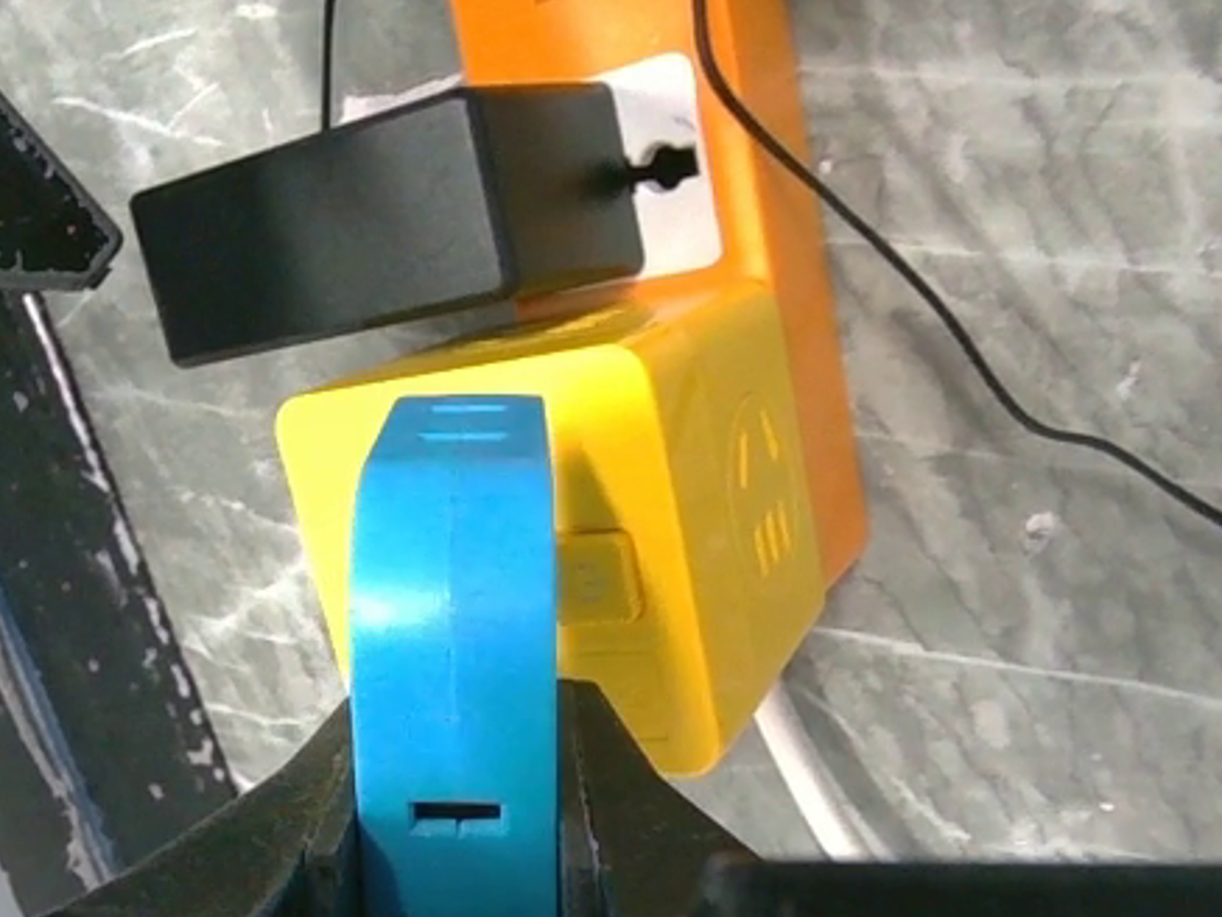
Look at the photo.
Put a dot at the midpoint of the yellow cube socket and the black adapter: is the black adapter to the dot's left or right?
Left
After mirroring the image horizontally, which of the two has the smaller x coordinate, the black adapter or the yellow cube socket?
The yellow cube socket
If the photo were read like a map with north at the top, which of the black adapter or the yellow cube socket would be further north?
The black adapter
